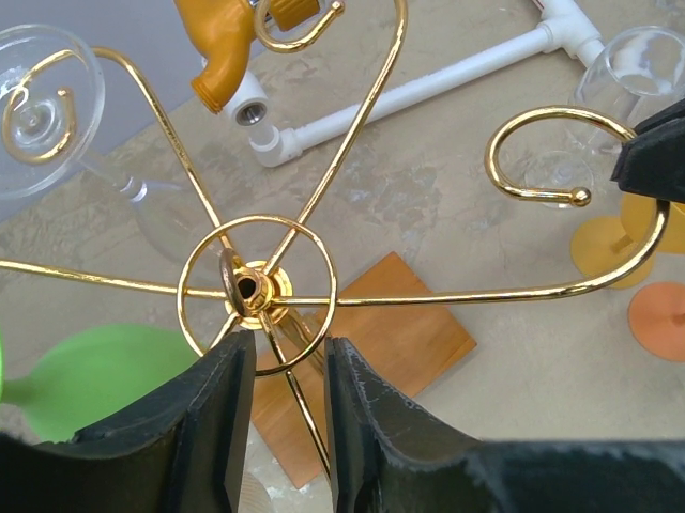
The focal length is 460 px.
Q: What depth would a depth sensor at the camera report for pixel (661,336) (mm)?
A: From the viewpoint of this photo, pixel (661,336) is 440 mm away.
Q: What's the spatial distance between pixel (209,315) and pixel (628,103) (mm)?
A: The estimated distance from pixel (628,103) to pixel (209,315) is 413 mm.
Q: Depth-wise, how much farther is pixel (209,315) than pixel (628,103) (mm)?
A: Measured from the camera, pixel (209,315) sits behind pixel (628,103) by 142 mm.
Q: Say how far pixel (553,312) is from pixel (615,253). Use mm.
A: As the crow flies, pixel (553,312) to pixel (615,253) is 81 mm.
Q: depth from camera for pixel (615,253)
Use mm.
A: The depth of pixel (615,253) is 457 mm.
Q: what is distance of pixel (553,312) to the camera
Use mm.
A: Pixel (553,312) sits 457 mm from the camera.
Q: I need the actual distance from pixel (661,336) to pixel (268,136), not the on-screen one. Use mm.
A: Measured in 3D, the distance from pixel (661,336) to pixel (268,136) is 422 mm.
